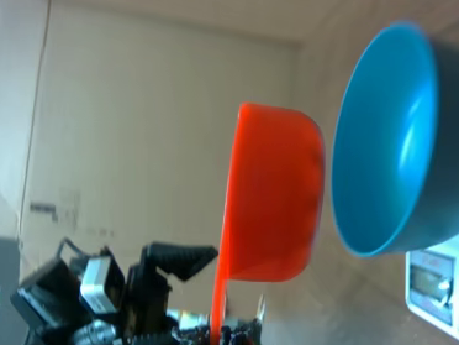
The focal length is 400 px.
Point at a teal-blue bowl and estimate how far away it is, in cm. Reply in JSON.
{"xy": [411, 156], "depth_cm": 35.2}
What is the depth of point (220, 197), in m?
1.11
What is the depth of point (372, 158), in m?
0.37
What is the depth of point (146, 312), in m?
0.44
